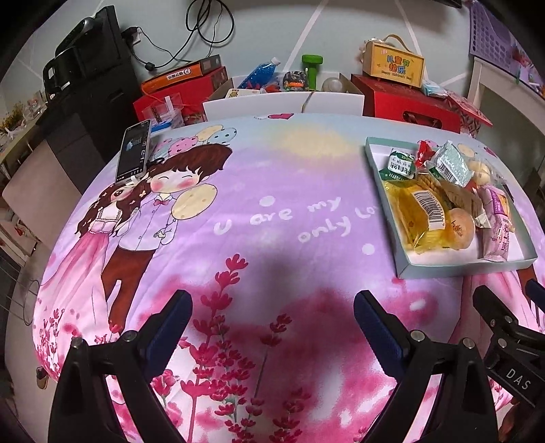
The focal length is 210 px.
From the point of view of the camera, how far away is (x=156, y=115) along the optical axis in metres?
0.47

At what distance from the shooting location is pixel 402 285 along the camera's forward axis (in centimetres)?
17.6

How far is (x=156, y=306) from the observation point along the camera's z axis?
0.618 feet

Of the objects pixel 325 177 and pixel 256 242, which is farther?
pixel 325 177

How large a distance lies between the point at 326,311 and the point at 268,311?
5.2 centimetres

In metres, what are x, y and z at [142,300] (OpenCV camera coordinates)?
(-0.144, 0.073, 0.193)

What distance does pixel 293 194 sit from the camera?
0.26m

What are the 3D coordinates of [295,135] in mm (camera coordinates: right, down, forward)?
(44, -180, 349)

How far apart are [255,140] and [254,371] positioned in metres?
0.35

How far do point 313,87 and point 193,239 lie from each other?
0.68 meters

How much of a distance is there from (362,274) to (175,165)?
338 mm

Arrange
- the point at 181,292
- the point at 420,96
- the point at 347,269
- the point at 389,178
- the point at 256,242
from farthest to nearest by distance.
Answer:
the point at 420,96 → the point at 389,178 → the point at 256,242 → the point at 347,269 → the point at 181,292

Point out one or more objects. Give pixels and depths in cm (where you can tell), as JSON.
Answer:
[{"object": "purple packet", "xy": [499, 222]}, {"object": "table stand red boxes", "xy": [405, 102], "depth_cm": 40.3}, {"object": "yellow gift box", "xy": [393, 65]}, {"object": "silver-green packet", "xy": [453, 165]}, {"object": "phone", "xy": [134, 155], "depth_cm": 34.3}, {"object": "shallow pale-green tray", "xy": [460, 269]}]

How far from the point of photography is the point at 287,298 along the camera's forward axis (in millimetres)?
184

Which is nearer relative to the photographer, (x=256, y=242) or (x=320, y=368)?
(x=320, y=368)

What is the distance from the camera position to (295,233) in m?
0.23

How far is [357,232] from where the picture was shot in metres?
0.22

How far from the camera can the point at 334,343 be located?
154mm
